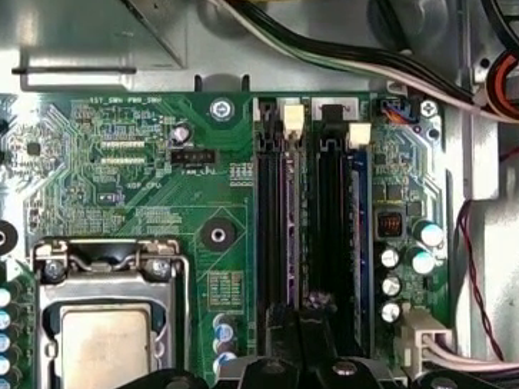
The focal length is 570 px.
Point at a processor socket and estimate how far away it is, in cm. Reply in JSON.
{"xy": [107, 346], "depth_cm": 18.8}
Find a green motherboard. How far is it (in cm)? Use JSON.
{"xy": [135, 152], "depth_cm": 19.7}
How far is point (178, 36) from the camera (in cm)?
17.9
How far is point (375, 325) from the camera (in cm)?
18.7
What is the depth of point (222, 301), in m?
0.196
